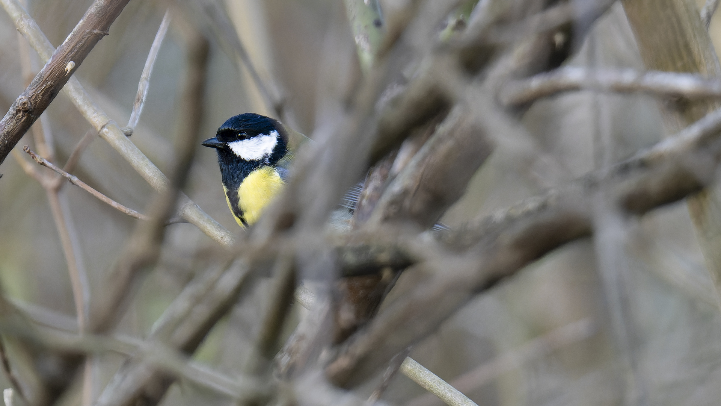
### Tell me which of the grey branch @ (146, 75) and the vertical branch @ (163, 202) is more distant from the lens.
The grey branch.

